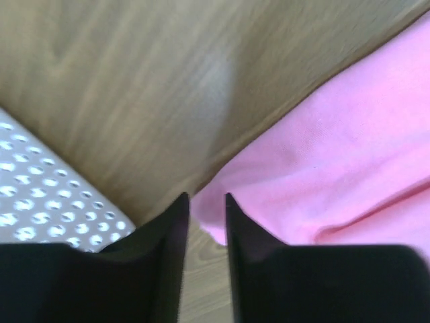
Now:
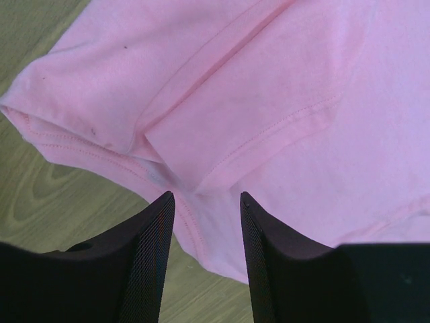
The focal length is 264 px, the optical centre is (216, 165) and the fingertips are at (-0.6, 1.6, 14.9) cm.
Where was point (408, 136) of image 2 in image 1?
out of view
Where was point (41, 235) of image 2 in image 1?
[200, 283]
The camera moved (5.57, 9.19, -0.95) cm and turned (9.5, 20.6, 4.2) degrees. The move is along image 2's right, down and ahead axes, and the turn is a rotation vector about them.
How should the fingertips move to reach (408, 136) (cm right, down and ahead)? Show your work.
Same point in image 1: out of view, so can't triangulate
Estimated depth ≈ 21.8 cm
Right of the camera ≈ 16.1 cm
Down from the camera ≈ -2.4 cm
Offset = (right, down, depth) - fingertips = (16.1, -2.4, 21.8) - (-0.6, 1.6, 14.9) = (16.7, -4.0, 6.9) cm
If I closed now, would that point be between the fingertips? no
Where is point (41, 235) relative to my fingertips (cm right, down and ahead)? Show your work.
Same point in image 1: (200, 283)
Lens distortion: small
With the camera's turn undone = (200, 283) rotated by (-9.5, -20.6, -4.2) degrees = (104, 360)
Parallax in y = 360 - 235 = 125 px
Pixels from centre = 360 - 165 = 195 px
Depth = (focal length * move down - pixels from centre * move ahead) / parallax = (264 * 9.19 - 195 * (-0.95)) / 125 = (2426.16 - (-185.25)) / 125 = 2611.41 / 125 = 20.9 cm
Right of the camera ≈ -14.0 cm
Down from the camera ≈ 5.6 cm
Offset = (right, down, depth) - fingertips = (-14.0, 5.6, 20.9) - (-0.6, 1.6, 14.9) = (-13.4, 4.0, 6.0) cm
If I closed now, would that point be between the fingertips? no
